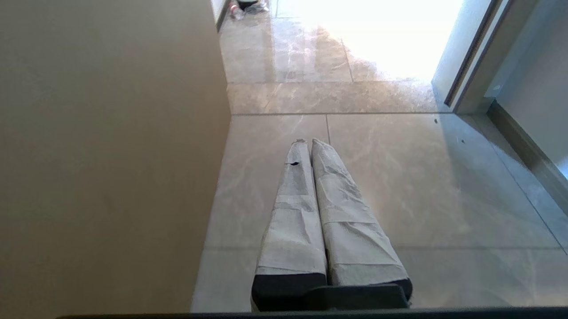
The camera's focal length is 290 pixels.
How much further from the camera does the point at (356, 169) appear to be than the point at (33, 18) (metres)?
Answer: 0.724
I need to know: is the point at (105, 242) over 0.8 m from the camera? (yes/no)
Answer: no
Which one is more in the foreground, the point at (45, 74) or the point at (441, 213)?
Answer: point at (45, 74)
